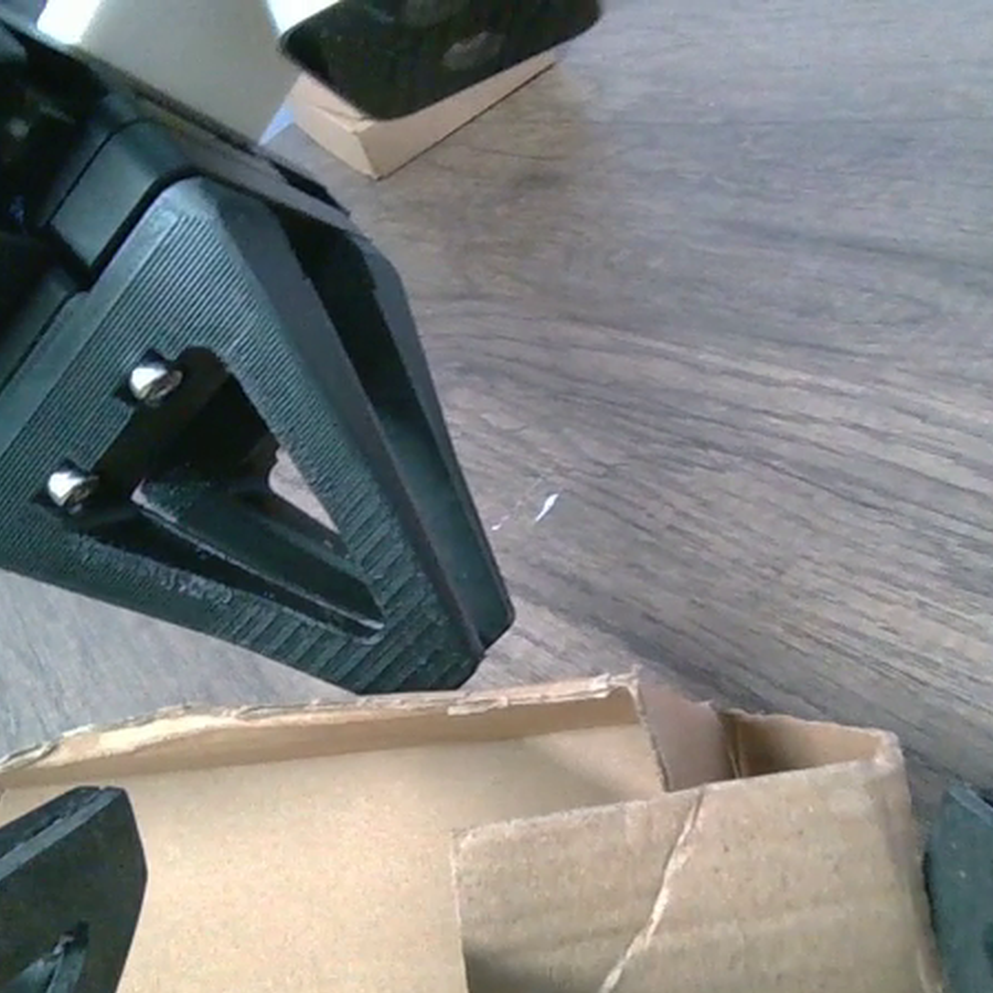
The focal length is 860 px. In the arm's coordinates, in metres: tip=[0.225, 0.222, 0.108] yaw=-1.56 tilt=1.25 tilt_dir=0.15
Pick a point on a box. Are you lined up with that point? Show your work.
Box: at (607, 866)
Spot straight below the gripper: (533, 840)
Gap right in the picture: about 0.008 m
Gap up in the picture: about -0.003 m
Picture right, in the arm's axes = (cos(yaw), sin(yaw)) = (cos(-1.56), sin(-1.56)) = (0.011, -1.000)
Picture up, in the arm's axes = (-sin(yaw), cos(yaw)) = (1.000, 0.011)
Move = gap right * picture right + gap up * picture up = 0.008 * (0.011, -1.000) + (-0.003) * (1.000, 0.011) = (-0.003, -0.008) m
New position = tip + move = (0.225, 0.222) + (-0.003, -0.008) = (0.222, 0.214) m
Length of the move = sqrt((-0.003)^2 + (-0.008)^2) = 0.009 m
Lined up (within 0.02 m)? 0.009 < 0.02, so yes
